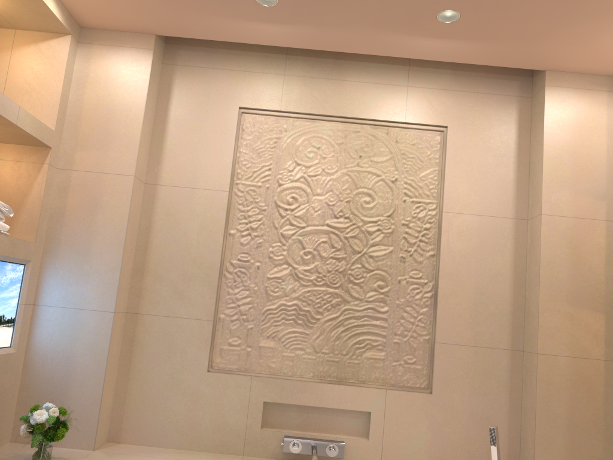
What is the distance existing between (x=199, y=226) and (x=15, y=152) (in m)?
0.90

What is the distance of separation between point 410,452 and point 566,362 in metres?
0.81

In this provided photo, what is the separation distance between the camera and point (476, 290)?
8.47 ft

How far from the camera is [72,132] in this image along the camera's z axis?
8.33 feet

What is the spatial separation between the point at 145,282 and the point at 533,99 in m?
2.15

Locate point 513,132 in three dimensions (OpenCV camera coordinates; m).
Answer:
(1.06, -0.50, 2.70)

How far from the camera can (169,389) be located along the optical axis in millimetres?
2505

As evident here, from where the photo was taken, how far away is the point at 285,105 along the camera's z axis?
107 inches

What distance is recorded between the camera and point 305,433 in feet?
8.14

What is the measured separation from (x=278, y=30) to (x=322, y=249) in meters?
1.06

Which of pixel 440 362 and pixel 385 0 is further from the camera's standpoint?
pixel 440 362

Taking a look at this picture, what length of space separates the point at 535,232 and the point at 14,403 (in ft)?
8.20

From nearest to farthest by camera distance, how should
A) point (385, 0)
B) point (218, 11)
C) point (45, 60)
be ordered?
point (385, 0), point (218, 11), point (45, 60)

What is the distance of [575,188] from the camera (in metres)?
2.51

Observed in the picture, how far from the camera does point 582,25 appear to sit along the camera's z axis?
86.5 inches

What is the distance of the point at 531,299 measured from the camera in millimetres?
2502

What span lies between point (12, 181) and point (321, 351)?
164 centimetres

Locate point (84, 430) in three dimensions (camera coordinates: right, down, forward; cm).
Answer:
(-97, 88, 233)

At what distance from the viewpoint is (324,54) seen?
276 cm

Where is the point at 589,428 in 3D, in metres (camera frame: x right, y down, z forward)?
(1.25, 0.88, 2.34)

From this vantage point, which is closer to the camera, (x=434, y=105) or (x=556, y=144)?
(x=556, y=144)

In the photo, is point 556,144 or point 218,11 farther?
point 556,144

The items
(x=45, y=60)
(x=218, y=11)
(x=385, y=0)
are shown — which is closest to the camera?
(x=385, y=0)
